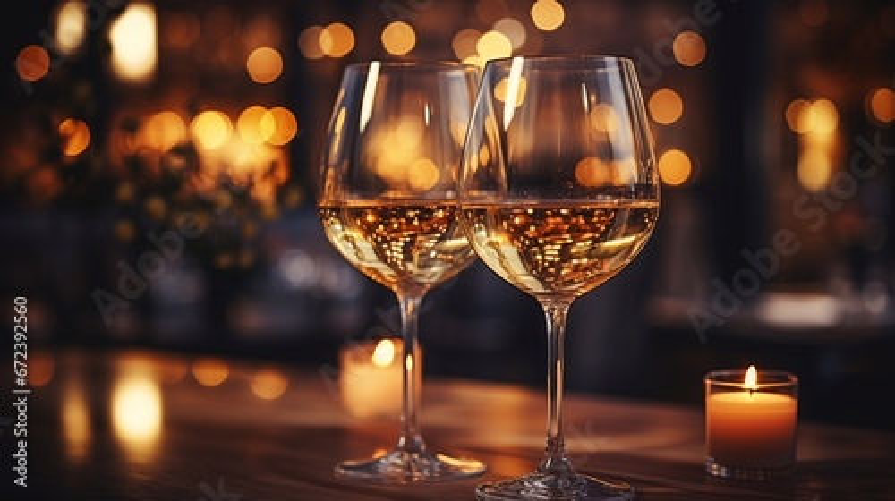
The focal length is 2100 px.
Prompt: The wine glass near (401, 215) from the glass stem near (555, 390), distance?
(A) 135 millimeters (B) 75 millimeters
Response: (A)

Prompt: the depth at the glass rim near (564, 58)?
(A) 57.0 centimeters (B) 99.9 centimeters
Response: (B)

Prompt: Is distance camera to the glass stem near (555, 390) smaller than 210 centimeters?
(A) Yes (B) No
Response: (A)

